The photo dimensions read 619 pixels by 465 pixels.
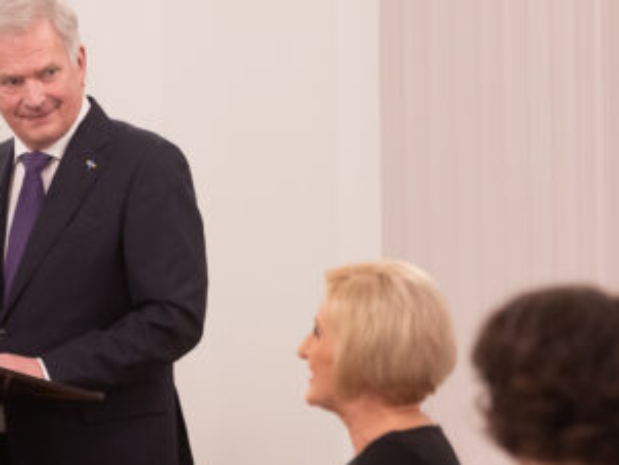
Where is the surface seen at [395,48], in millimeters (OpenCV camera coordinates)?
(296, -631, 12754)

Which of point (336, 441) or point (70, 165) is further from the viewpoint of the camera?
point (336, 441)

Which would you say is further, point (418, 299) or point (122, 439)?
point (122, 439)

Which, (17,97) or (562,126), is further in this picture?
(562,126)

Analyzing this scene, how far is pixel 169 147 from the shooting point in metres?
7.86

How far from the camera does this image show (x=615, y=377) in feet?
13.4

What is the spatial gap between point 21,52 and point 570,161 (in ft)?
14.2

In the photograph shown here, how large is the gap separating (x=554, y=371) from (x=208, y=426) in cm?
865

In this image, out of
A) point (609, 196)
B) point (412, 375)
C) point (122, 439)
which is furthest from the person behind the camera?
point (609, 196)

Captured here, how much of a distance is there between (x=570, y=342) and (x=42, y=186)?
3.79m

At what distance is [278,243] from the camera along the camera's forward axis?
12886 millimetres

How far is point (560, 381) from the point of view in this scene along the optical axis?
13.3 ft

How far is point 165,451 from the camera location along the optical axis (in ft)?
25.1

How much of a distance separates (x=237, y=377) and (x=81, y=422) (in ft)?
17.4

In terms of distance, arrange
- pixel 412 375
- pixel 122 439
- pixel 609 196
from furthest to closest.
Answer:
pixel 609 196 → pixel 122 439 → pixel 412 375

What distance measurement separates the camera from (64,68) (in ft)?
25.1

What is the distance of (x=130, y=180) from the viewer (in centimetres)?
770

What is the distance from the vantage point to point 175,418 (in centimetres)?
780

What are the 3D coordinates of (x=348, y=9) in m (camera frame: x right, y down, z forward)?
(0.14, -0.78, 13.04)

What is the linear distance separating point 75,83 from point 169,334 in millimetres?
621

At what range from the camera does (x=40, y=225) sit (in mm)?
7648

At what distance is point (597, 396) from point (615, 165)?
23.8ft

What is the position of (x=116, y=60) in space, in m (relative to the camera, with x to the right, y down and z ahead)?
(-0.64, -0.57, 12.38)
